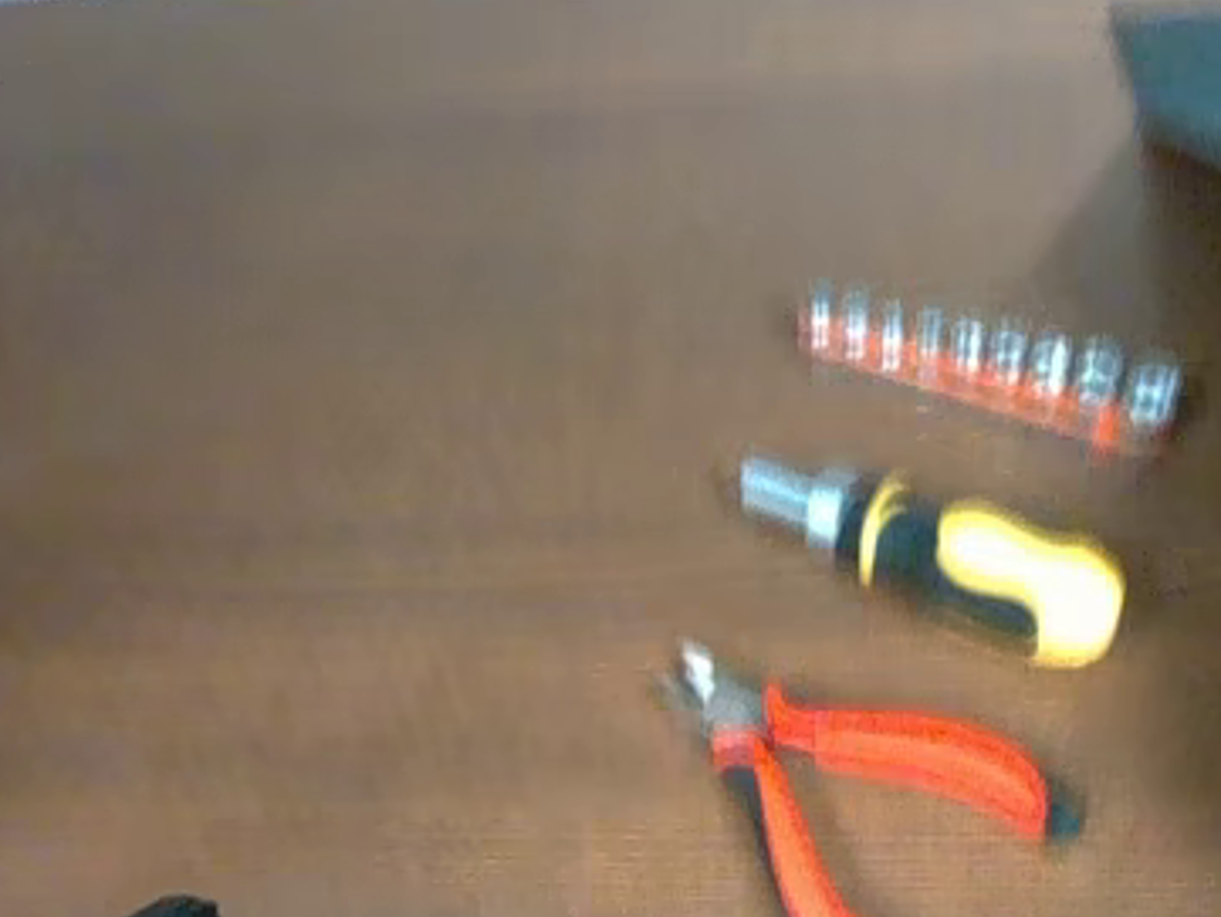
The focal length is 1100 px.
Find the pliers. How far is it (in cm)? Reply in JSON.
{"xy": [931, 752], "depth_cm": 26.7}
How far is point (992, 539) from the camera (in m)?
0.28
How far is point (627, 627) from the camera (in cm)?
30.9
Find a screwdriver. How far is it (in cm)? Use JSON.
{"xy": [1012, 576], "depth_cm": 27.4}
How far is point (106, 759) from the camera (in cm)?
29.9
